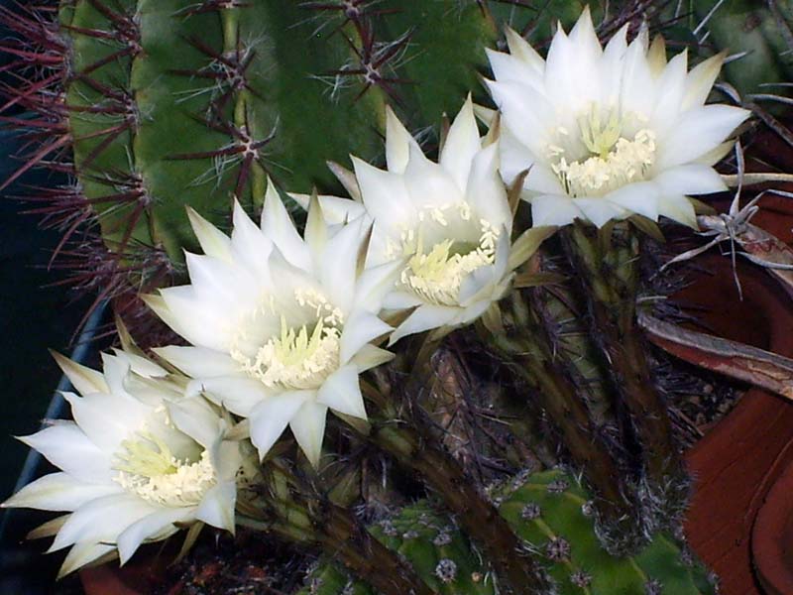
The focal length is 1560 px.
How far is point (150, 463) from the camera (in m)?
0.582
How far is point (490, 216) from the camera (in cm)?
58.2
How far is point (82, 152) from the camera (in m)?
0.759
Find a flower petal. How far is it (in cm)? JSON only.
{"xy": [102, 520], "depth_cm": 57.4}
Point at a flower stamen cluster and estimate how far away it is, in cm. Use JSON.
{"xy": [607, 165], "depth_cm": 59.6}
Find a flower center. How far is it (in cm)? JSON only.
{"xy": [298, 348], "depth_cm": 57.6}
